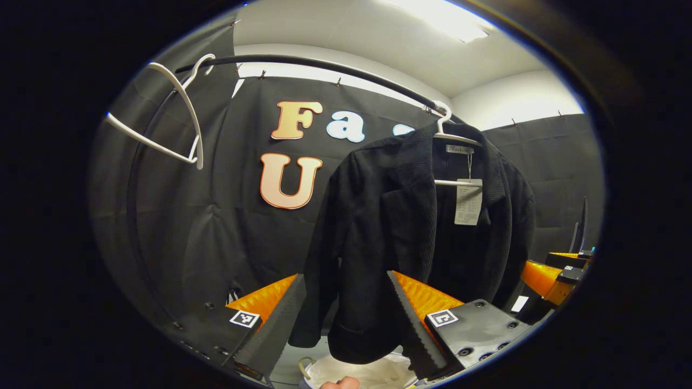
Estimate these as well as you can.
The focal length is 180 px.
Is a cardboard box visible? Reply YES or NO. NO
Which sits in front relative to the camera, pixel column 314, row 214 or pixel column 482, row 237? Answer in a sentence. Out of pixel column 314, row 214 and pixel column 482, row 237, closest to the camera is pixel column 482, row 237.
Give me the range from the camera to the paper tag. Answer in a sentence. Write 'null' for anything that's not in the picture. As far as I can tell, the paper tag is 0.245 m from the camera.
